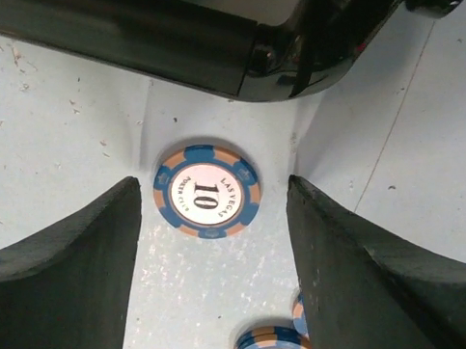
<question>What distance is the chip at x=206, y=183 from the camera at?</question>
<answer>15.4cm</answer>
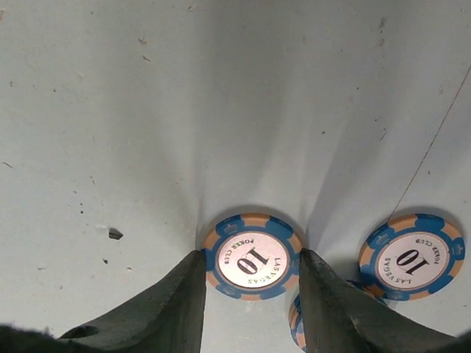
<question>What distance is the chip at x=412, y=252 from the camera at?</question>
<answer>14.8cm</answer>
